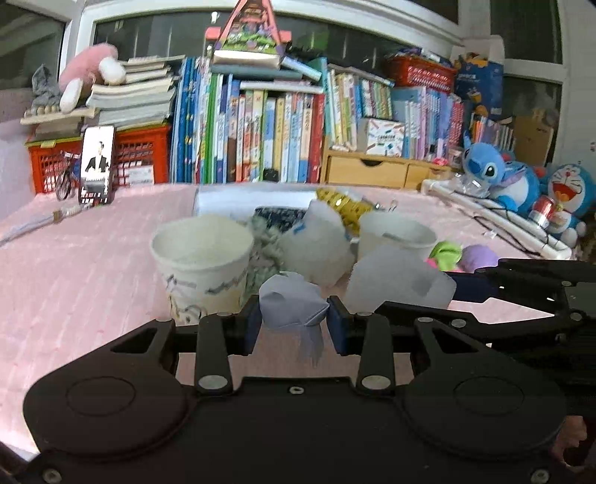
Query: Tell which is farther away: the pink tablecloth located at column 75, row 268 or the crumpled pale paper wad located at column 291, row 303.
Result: pink tablecloth
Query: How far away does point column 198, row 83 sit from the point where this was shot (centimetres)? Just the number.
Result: 51.1
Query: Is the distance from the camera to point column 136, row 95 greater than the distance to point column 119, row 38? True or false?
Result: False
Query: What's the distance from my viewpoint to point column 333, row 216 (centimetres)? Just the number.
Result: 37.8
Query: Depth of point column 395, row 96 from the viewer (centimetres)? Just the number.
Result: 73.0
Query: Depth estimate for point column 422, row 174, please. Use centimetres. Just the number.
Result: 74.9
